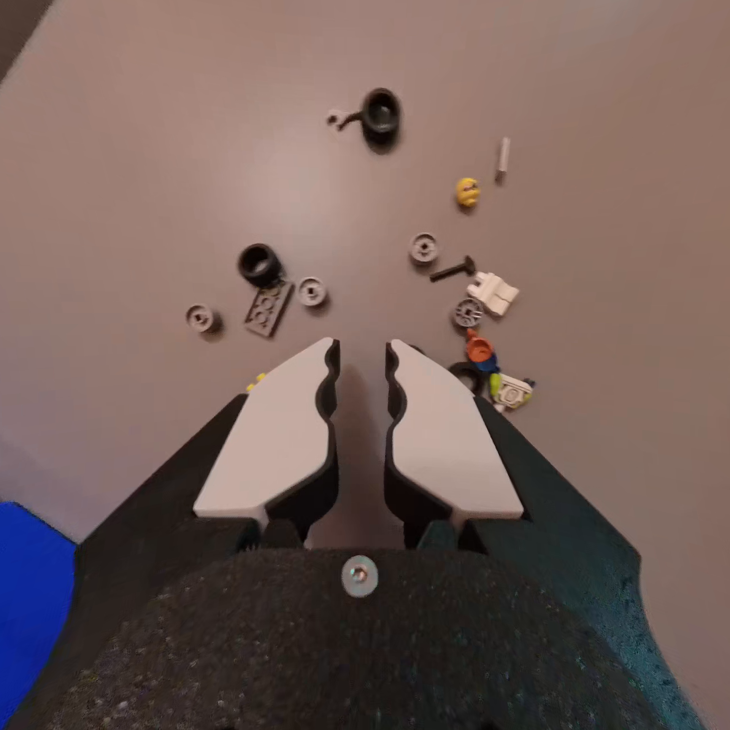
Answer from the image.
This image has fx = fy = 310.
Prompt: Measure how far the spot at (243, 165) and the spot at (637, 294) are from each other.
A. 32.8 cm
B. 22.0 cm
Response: B

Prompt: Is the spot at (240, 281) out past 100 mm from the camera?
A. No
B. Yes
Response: B

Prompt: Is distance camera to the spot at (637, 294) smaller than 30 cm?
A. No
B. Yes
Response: B

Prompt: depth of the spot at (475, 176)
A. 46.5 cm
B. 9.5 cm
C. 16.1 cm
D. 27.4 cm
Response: C

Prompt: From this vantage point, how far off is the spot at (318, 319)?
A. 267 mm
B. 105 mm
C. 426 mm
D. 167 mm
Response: D

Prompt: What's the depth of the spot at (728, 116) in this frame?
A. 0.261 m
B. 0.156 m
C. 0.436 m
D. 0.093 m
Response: B

